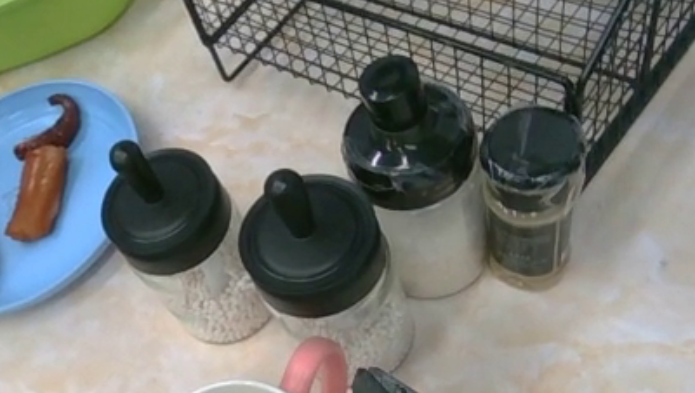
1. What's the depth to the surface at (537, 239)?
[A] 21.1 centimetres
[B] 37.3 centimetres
[B]
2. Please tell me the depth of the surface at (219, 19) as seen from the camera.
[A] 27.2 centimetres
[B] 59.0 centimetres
[B]
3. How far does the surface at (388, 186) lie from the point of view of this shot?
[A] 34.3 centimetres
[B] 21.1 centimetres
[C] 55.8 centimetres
[A]
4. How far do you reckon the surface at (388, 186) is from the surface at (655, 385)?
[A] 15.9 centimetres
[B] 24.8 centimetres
[A]
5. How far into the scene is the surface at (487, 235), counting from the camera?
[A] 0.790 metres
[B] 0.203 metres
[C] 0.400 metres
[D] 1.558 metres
[C]
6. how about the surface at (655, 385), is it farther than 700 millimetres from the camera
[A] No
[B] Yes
[A]
